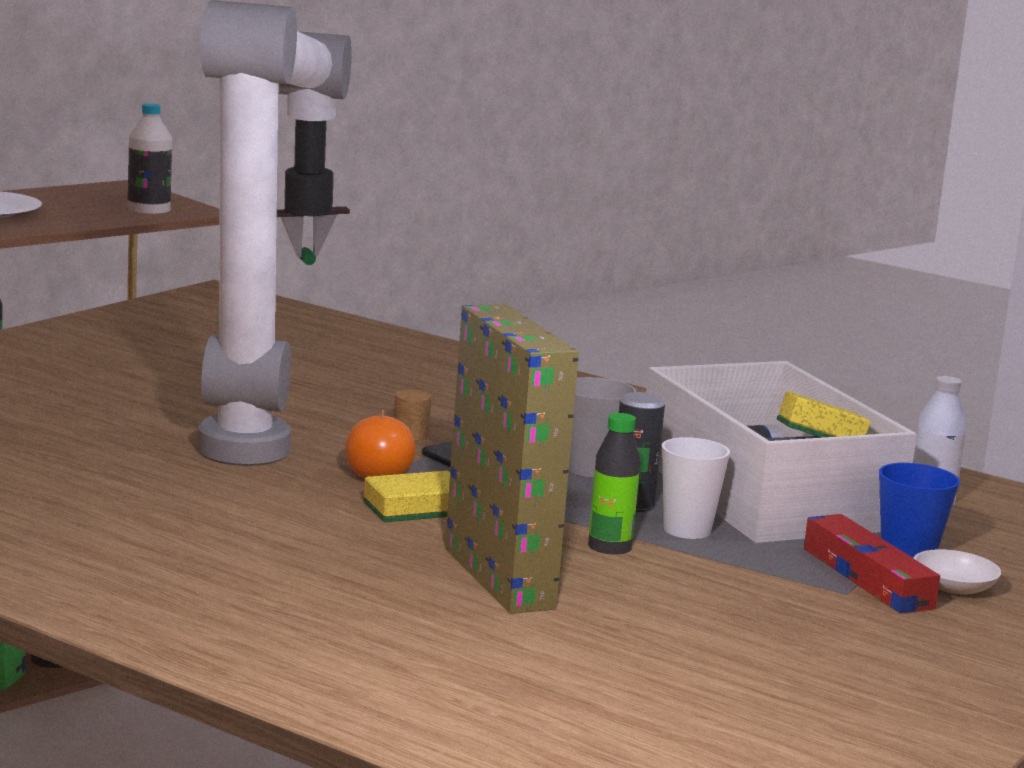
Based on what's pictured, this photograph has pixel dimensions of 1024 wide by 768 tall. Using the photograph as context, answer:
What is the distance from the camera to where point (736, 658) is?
1961 millimetres

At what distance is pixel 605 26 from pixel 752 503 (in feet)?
12.547

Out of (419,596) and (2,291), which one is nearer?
(419,596)

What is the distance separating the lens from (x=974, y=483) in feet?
8.321

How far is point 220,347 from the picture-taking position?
238.5 centimetres

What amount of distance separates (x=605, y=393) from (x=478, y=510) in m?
0.446

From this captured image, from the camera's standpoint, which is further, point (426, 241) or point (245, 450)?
point (426, 241)

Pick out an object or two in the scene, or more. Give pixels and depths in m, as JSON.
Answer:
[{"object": "cup", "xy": [915, 505], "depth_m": 2.230}]

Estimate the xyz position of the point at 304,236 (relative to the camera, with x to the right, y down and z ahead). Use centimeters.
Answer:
(-55.7, -39.6, 533.4)

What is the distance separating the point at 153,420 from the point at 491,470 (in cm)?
65.2

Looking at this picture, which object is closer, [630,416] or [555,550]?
[555,550]

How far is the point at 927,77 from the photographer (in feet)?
23.213

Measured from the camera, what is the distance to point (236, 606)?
199.2 centimetres

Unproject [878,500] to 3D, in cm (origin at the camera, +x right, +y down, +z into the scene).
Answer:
(42.8, 13.6, 232.1)

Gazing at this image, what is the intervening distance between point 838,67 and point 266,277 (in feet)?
15.375

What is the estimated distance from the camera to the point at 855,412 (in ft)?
7.938

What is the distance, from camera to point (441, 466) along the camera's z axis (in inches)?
96.19

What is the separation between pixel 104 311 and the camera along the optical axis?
3013 millimetres
